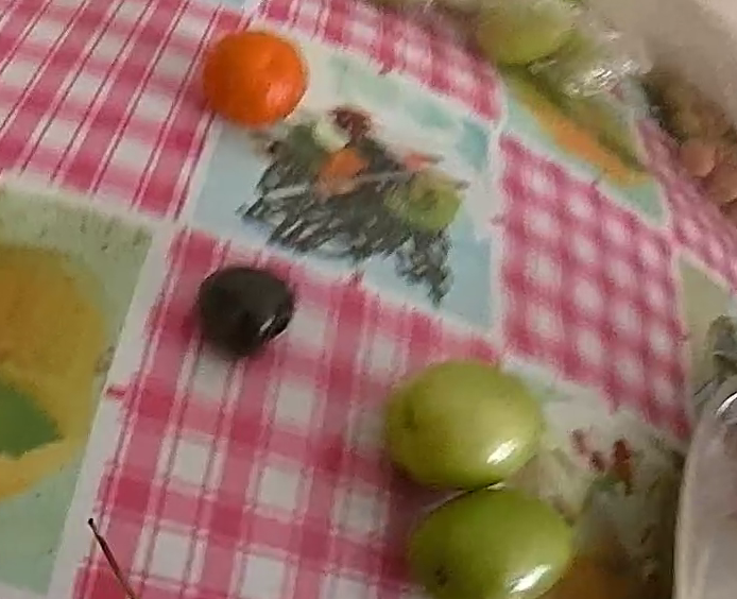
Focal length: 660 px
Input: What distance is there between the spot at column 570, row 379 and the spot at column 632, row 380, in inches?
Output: ~1.7 inches.
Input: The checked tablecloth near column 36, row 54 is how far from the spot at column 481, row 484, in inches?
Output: ~8.5 inches.
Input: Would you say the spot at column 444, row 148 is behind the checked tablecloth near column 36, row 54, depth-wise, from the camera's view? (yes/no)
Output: Yes.
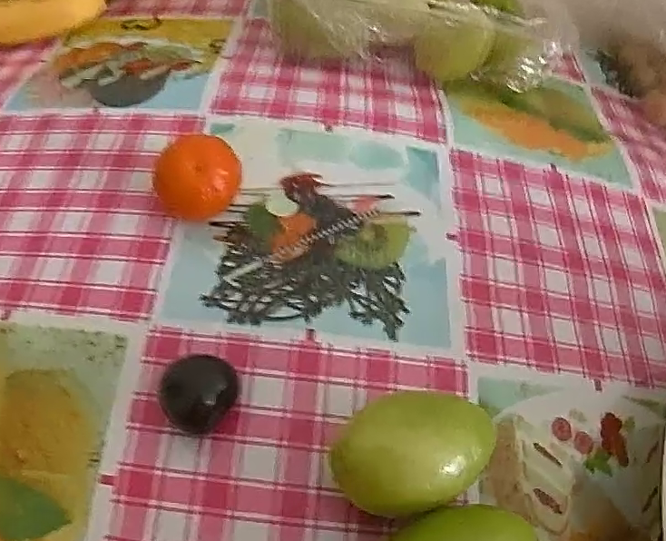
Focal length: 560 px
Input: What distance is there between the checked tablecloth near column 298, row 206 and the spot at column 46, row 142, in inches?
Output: ~5.4 inches.
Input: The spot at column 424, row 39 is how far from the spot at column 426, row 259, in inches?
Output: ~5.5 inches.
